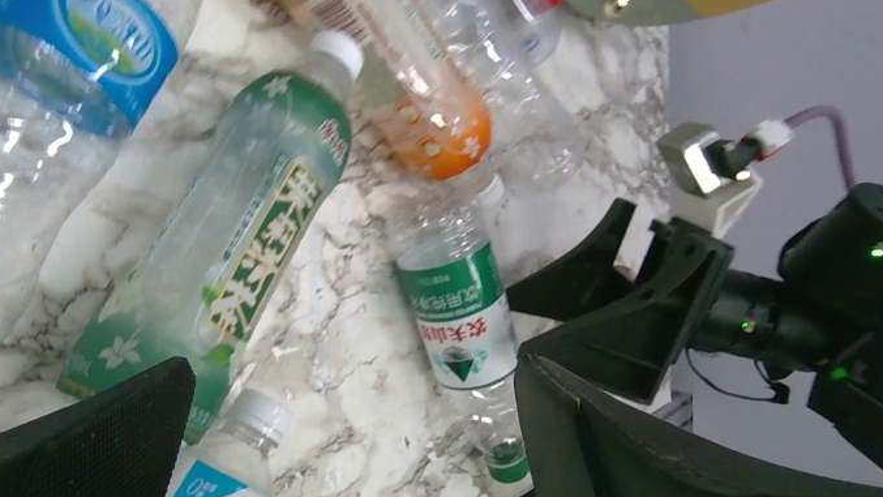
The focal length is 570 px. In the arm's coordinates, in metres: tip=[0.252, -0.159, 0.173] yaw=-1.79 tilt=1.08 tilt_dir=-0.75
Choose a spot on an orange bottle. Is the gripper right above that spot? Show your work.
Orange bottle: at (421, 103)
Where the gripper would land: (183, 341)
Gap right in the picture ~ 0.148 m
Gap up in the picture ~ 0.127 m
Picture right, in the arm's axes = (cos(yaw), sin(yaw)) = (cos(-1.79), sin(-1.79)) = (-0.217, -0.976)
Picture up, in the arm's axes = (-sin(yaw), cos(yaw)) = (0.976, -0.217)
Move = gap right * picture right + gap up * picture up = 0.148 * (-0.217, -0.976) + 0.127 * (0.976, -0.217) = (0.092, -0.172) m
Goal = tip + move = (0.252, -0.159) + (0.092, -0.172) = (0.344, -0.331) m
Length of the move = sqrt(0.092**2 + (-0.172)**2) = 0.195 m
Lined up (within 0.02 m)? 0.195 >= 0.02, so no
